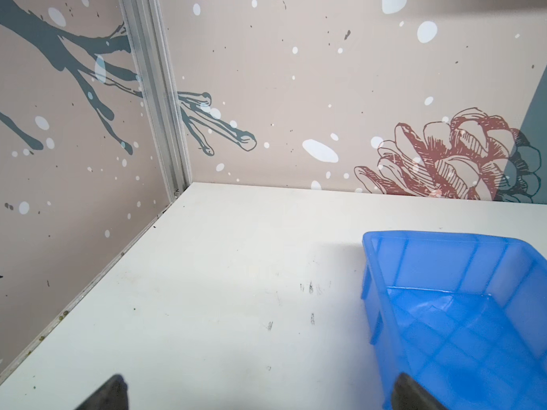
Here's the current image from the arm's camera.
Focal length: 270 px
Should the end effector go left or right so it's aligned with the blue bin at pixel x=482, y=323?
Right
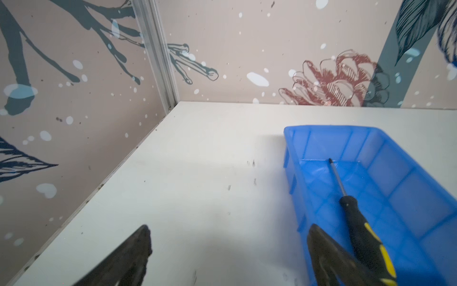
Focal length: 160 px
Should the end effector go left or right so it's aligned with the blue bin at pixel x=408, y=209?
Right
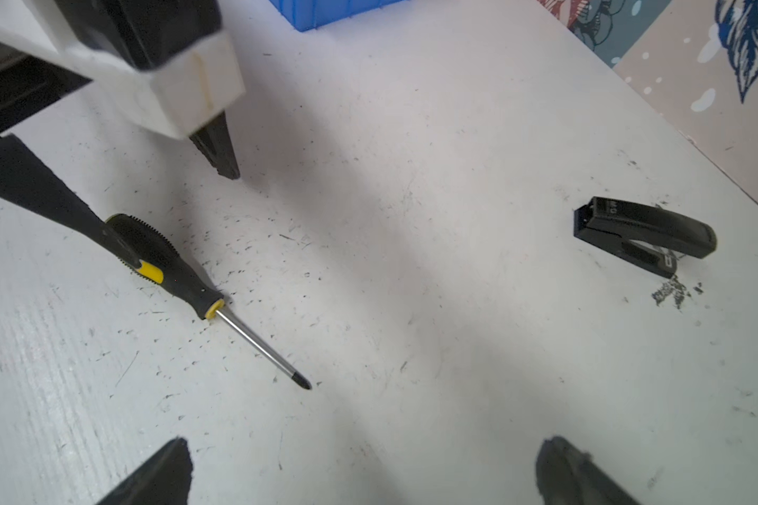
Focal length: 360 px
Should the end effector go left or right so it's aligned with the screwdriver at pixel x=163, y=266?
Left
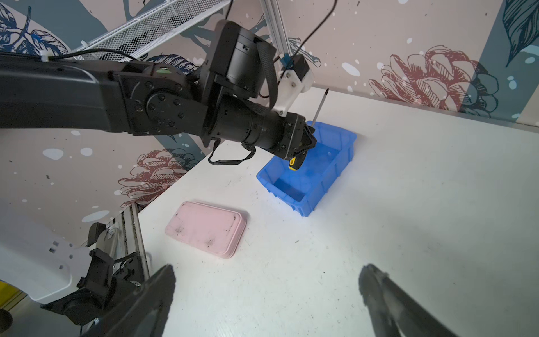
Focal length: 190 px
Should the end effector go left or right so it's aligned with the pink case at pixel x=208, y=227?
Left
